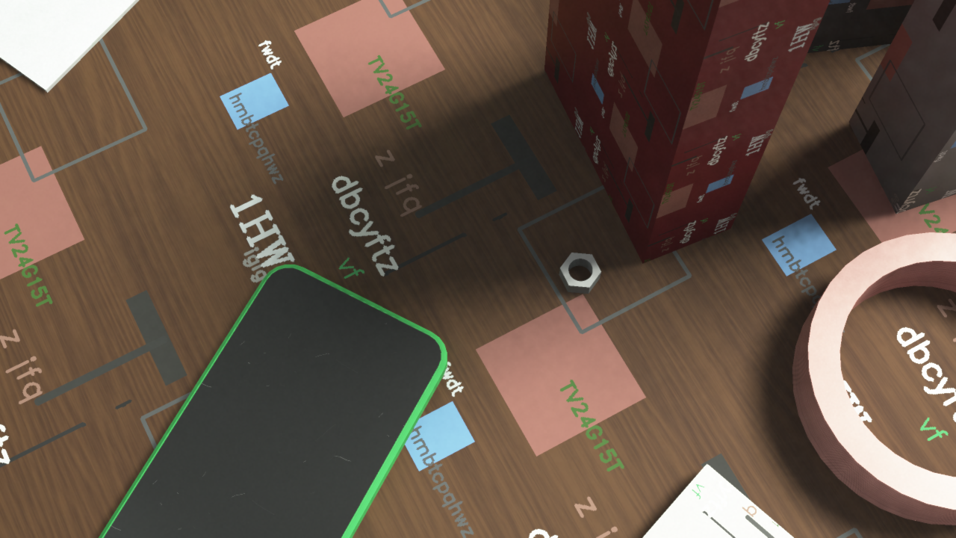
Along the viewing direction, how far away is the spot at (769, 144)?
Roughly 48.9 centimetres from the viewpoint.
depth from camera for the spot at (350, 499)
Approximately 43.1 centimetres.
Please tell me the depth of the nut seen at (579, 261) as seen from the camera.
The nut seen at (579, 261) sits about 46.7 centimetres away.
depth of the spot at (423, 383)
Its depth is about 44.6 centimetres.
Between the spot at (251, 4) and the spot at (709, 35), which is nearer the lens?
The spot at (709, 35).
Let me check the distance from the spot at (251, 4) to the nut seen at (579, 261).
I get 17.0 centimetres.
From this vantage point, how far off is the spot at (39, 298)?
About 46.7 centimetres.
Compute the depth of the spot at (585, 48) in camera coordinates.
Its depth is about 43.8 centimetres.
